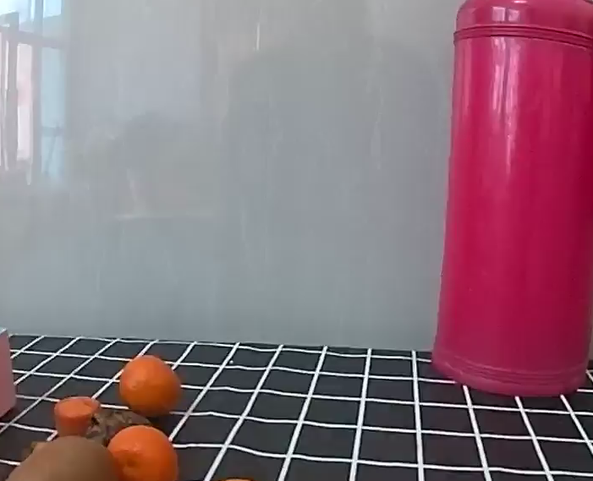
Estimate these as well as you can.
[request] How far does the point at (485, 91) lie from the point of view of this shot? Use a full sentence.
[reply] The z-distance from the camera to the point at (485, 91) is 18 inches.
[request] Compared with the point at (205, 188), is the point at (535, 284) closer to the camera?
[reply] Yes
[request] Guess how far the point at (379, 477) is from the lens. Use a full sentence.
[reply] From where the picture was taken, the point at (379, 477) is about 13 inches away.
[request] Of the two, the point at (564, 282) and the point at (213, 25), which is closest to the camera? Use a full sentence.
[reply] Depth-wise, of the point at (564, 282) and the point at (213, 25), the nearer is the point at (564, 282).
[request] I'd like the distance from the camera to the point at (36, 238). Tell me briefly.
[reply] The depth of the point at (36, 238) is 24 inches.
